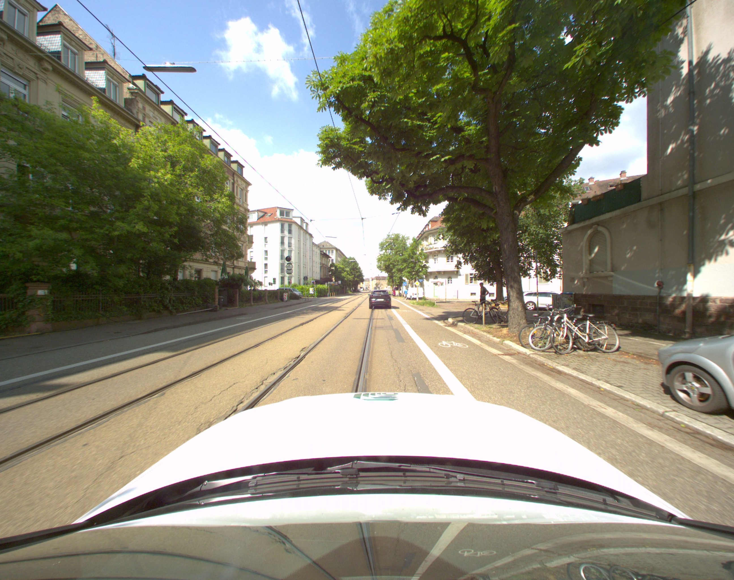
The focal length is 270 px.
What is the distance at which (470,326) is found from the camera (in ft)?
35.6

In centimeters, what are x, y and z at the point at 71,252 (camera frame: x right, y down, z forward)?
(-1143, -134, 1044)

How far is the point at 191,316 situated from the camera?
50.9 ft

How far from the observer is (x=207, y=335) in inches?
374

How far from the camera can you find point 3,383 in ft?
15.0

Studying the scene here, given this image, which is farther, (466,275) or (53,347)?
(466,275)

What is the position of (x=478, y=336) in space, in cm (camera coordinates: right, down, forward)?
(356, 160, 921)

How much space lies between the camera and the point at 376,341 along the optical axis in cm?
819

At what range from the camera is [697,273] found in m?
7.47

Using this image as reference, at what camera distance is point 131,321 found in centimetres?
1271

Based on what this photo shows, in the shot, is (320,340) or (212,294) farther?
(212,294)

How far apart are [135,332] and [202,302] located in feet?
28.2

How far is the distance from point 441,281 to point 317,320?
3059 cm

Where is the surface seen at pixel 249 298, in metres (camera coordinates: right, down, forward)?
(-10.94, 0.84, 24.43)

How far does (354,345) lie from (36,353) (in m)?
8.19

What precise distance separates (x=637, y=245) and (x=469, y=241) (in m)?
5.91

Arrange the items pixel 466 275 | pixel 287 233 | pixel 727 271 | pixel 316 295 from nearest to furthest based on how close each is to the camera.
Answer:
pixel 727 271, pixel 466 275, pixel 316 295, pixel 287 233

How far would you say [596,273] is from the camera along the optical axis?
10.8m

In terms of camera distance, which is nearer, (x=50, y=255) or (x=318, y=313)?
(x=50, y=255)

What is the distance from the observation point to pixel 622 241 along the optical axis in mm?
9733

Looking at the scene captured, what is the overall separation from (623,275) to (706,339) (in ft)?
26.0

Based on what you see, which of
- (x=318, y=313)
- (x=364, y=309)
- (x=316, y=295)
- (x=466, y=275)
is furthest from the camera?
(x=316, y=295)

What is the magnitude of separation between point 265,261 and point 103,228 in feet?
153
